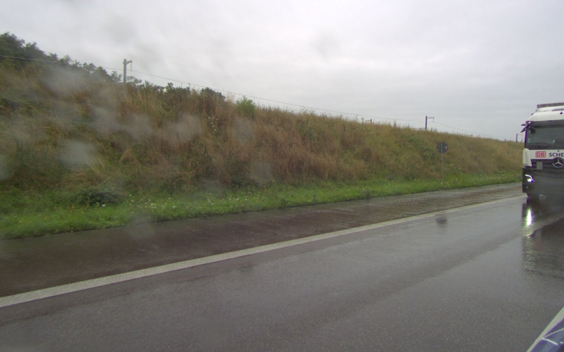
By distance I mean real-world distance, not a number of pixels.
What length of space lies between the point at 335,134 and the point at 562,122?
445 inches

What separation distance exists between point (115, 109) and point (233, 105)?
7817mm

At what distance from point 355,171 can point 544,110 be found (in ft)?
27.6

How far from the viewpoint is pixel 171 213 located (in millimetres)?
9073

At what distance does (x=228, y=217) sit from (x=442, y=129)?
3508 centimetres

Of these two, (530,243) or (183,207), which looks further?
(530,243)

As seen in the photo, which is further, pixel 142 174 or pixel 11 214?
pixel 142 174

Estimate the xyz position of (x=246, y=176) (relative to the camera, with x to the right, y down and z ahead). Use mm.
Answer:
(-1495, 20, 15365)

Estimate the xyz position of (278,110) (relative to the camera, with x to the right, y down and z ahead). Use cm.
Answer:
(-27, -401, 2291)

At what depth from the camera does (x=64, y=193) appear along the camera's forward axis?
9.91 metres

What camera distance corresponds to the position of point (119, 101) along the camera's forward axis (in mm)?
14329

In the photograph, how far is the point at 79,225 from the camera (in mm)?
7643

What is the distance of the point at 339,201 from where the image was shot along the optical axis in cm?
1354

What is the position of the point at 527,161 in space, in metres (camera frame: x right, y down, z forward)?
(9.94, -0.60, 15.54)

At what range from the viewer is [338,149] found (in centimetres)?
2165

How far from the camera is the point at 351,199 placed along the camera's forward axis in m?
14.1

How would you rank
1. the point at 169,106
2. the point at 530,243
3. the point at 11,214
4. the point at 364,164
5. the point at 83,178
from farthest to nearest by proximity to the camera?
1. the point at 364,164
2. the point at 169,106
3. the point at 530,243
4. the point at 83,178
5. the point at 11,214

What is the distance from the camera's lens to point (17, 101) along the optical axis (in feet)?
39.8

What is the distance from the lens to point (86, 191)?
10205 mm

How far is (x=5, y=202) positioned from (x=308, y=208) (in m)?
8.50

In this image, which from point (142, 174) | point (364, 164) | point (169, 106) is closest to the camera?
point (142, 174)

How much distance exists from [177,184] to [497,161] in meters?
36.9

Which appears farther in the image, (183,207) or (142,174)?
(142,174)
